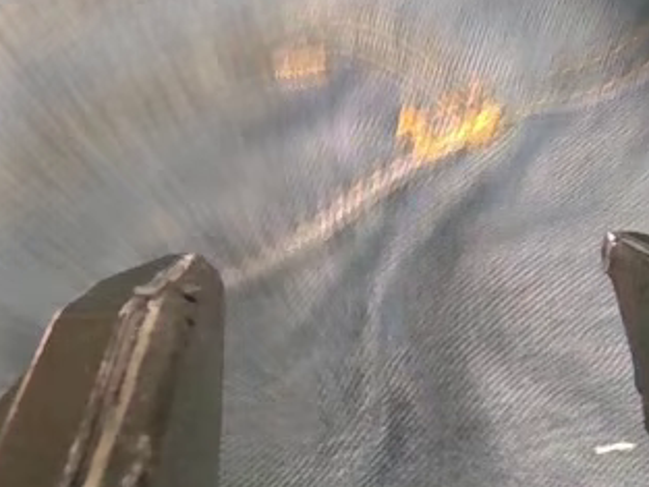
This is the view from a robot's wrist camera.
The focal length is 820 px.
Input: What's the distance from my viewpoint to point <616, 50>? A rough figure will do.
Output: Around 19 cm.
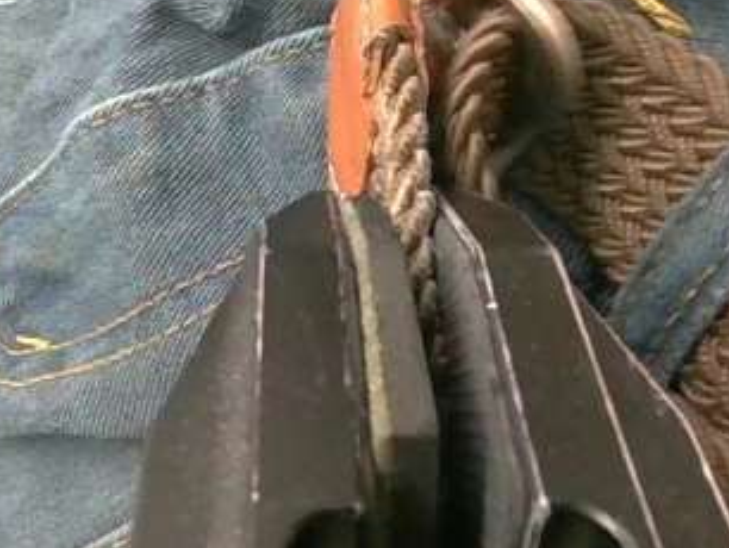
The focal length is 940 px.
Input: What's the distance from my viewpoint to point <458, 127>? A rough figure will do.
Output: Around 9 cm.
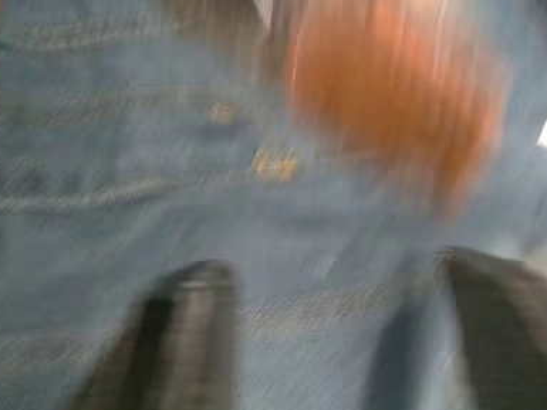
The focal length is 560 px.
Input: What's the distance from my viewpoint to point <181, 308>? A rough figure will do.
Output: Around 7 cm.
